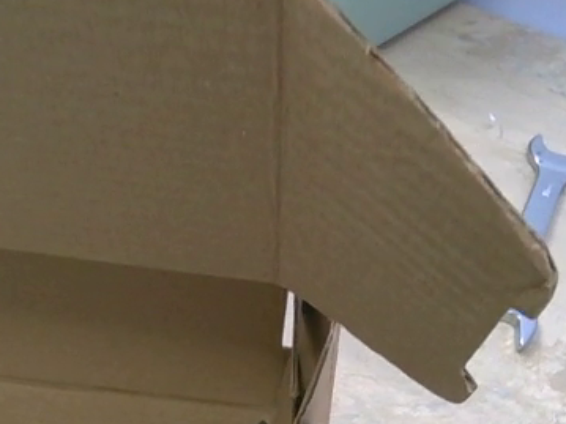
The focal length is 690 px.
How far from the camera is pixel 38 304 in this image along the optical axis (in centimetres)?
17.7

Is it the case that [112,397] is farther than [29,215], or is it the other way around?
[112,397]

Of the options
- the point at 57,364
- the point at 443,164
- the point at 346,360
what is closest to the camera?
the point at 443,164

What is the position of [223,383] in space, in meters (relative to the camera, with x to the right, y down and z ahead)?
(-0.016, 0.047, 0.184)

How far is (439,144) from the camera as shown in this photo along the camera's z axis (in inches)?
3.28

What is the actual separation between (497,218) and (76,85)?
5.5cm

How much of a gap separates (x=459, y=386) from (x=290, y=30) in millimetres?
56

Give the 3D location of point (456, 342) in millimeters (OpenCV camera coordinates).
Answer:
(24, 18, 95)

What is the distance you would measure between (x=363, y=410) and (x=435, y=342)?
163 millimetres

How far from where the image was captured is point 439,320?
94 millimetres

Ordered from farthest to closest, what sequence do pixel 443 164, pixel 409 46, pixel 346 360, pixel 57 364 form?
pixel 409 46 → pixel 346 360 → pixel 57 364 → pixel 443 164

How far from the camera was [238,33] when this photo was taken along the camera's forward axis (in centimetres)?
8.4

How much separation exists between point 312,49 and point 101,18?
0.084 feet

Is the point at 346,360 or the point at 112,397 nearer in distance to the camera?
the point at 112,397

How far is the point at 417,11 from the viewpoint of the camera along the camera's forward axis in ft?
1.59

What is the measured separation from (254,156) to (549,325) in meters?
0.24

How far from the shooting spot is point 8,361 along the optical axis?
0.19m

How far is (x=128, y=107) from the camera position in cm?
9.1

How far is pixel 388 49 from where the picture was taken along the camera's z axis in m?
0.47

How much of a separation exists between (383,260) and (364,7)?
354 millimetres

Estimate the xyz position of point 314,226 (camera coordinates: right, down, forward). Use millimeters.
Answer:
(4, 2, 97)

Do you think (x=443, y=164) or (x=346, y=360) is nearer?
(x=443, y=164)

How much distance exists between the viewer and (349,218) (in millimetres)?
94
